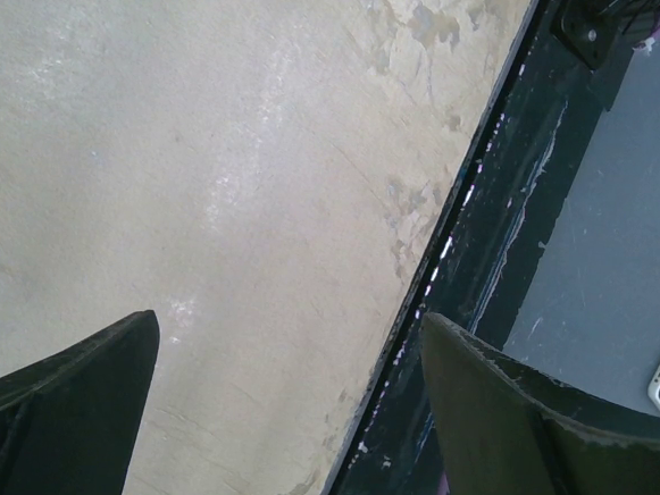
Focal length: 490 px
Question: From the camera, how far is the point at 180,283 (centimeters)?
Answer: The point at 180,283 sits about 28.4 centimeters away.

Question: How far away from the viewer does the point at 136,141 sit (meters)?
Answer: That's 0.258 meters.

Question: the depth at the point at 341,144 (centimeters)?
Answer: It's roughly 32.7 centimeters from the lens.

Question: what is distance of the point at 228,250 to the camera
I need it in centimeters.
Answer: 29.7 centimeters from the camera.

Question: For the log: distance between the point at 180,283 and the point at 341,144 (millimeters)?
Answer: I get 137 millimeters.

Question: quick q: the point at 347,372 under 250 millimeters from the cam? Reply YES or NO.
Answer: NO

